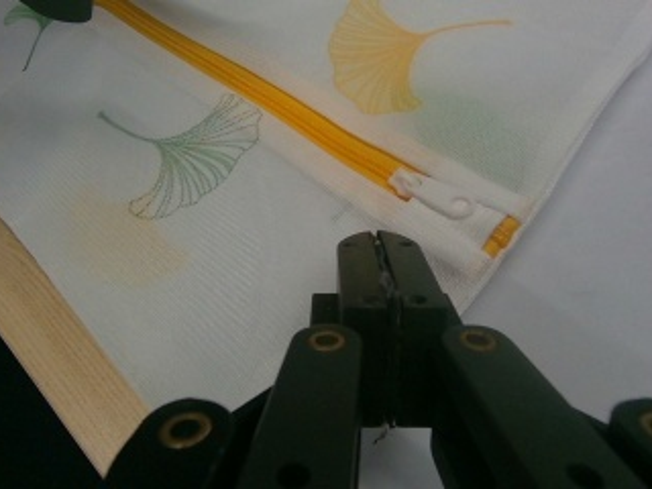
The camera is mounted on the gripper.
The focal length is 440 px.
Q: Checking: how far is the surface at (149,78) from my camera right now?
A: About 175 millimeters
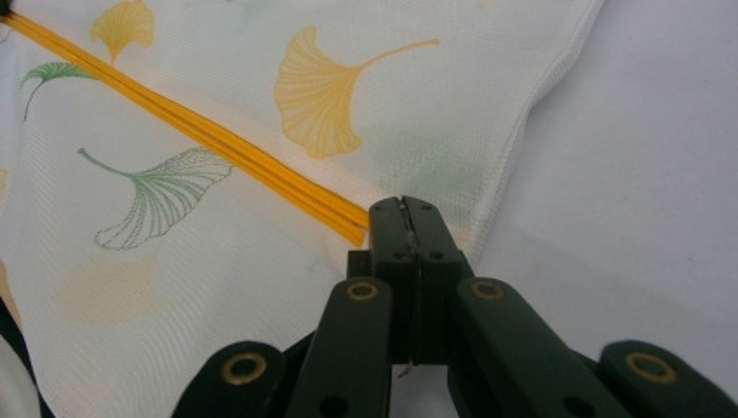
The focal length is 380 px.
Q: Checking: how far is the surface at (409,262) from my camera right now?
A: About 72 millimeters
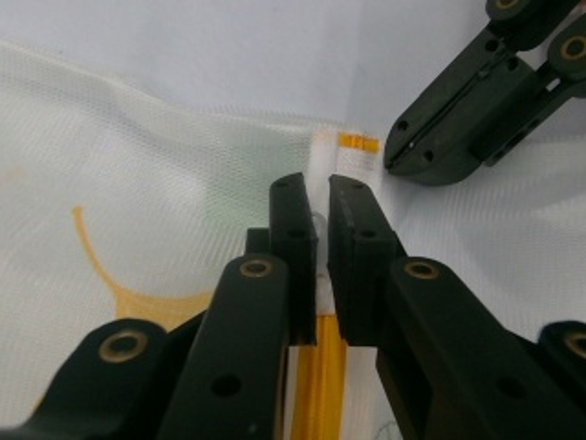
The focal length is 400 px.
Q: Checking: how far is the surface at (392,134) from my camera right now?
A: About 110 millimeters
